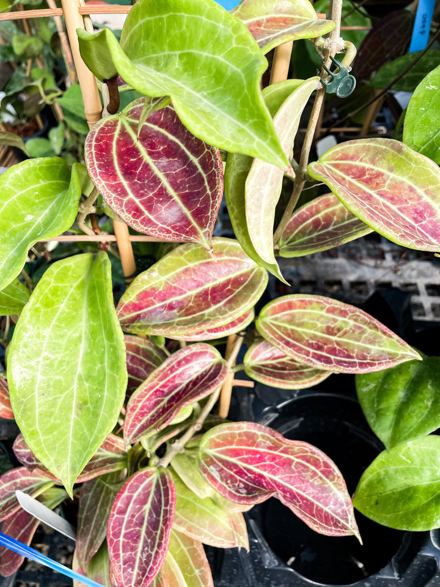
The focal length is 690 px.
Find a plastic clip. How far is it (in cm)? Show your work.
Position in the image: (339, 81)
Edges: (330, 57), (347, 96)
Apparent span = √((347 - 330)² + (96 - 57)²) = 43 px
Actual span ≈ 2.3 cm
Distance from the camera = focal length × actual span / apparent span = 690 × 2.3 / 43 = 36.9 cm
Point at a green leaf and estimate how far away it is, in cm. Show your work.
Position in the image: (68, 365)
Edges: (68, 492), (76, 255)
Apparent span = √((76 - 68)² + (492 - 255)²) = 237 px
Actual span ≈ 14.5 cm
Distance from the camera = focal length × actual span / apparent span = 690 × 14.5 / 237 = 42.2 cm
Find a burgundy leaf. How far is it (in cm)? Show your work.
Position in the image: (330, 334)
Edges: (260, 315), (420, 358)
Apparent span = √((420 - 260)² + (358 - 315)²) = 166 px
Actual span ≈ 11.6 cm
Distance from the camera = focal length × actual span / apparent span = 690 × 11.6 / 166 = 48.2 cm
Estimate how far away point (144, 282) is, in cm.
46.4
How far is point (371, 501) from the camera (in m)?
0.55
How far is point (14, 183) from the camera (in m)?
0.41
